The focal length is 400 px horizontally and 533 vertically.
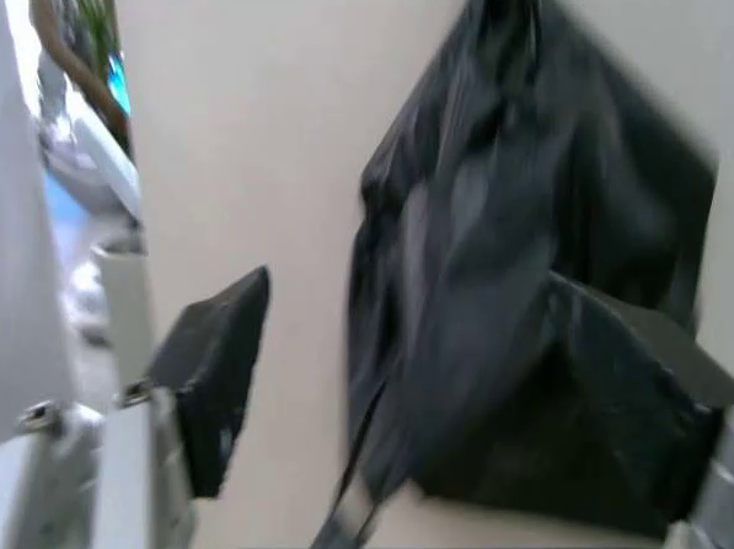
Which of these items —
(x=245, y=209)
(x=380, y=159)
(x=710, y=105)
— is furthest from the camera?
(x=245, y=209)

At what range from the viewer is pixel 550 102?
0.303 meters

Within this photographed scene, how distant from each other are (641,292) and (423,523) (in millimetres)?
290

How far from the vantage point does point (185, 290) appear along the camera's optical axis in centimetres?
57.7

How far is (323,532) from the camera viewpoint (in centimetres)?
51.8

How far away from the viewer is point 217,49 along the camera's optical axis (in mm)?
481

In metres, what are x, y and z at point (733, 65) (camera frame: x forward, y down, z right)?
(0.276, -0.107, 0.251)

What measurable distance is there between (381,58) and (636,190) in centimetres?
23.5

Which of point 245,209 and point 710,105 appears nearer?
point 710,105

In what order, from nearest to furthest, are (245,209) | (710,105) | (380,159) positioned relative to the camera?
1. (710,105)
2. (380,159)
3. (245,209)

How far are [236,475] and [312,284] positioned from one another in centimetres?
27.5

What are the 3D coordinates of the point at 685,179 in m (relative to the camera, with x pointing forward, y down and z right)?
(0.284, -0.050, 0.226)

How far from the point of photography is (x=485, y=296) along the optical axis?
1.065 feet

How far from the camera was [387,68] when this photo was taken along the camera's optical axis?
390 mm

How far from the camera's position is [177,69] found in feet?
1.693

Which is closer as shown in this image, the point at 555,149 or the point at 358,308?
the point at 555,149

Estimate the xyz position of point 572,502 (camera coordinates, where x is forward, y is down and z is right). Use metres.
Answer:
(0.337, 0.147, 0.176)

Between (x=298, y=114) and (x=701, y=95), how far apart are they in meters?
0.354

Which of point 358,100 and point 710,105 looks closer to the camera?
point 710,105

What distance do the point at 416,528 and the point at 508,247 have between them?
279mm

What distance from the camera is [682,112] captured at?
0.959 feet

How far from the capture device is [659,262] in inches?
11.36

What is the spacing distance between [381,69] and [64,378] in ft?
3.739
